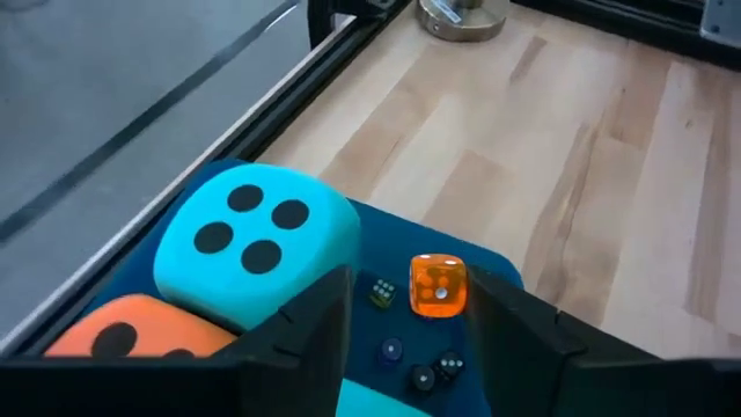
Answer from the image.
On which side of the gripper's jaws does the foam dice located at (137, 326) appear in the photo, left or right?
left

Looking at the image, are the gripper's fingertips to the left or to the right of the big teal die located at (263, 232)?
right

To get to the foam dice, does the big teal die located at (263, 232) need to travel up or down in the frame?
down

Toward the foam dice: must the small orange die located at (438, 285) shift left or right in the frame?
left

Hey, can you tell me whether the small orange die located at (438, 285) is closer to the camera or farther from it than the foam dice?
closer

